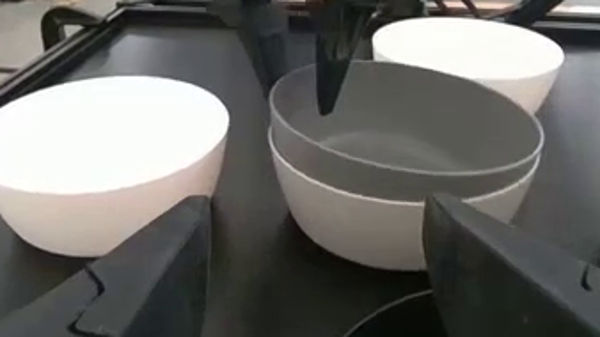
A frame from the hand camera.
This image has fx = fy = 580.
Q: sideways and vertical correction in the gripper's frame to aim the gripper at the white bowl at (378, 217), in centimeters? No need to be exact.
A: 4 to the right / 9 down
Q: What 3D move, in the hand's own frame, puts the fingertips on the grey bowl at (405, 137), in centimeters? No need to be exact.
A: 8 to the right / 9 down / 28 forward
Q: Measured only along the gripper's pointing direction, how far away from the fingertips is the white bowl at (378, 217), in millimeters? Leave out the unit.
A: 158
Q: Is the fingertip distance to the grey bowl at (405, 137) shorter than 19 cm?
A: No
